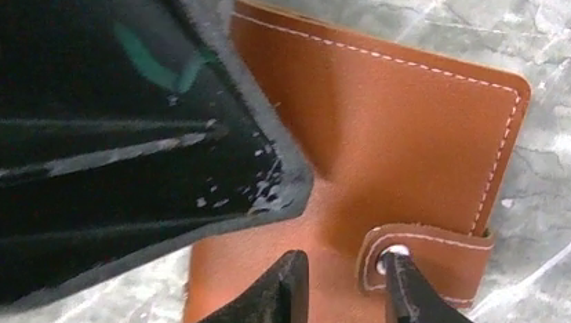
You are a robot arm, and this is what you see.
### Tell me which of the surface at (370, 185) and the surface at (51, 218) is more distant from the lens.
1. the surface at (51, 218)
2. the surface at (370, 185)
2

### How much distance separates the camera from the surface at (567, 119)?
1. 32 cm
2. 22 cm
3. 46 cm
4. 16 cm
4

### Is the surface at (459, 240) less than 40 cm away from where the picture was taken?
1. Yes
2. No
1

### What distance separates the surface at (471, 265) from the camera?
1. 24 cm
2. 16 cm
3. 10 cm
2

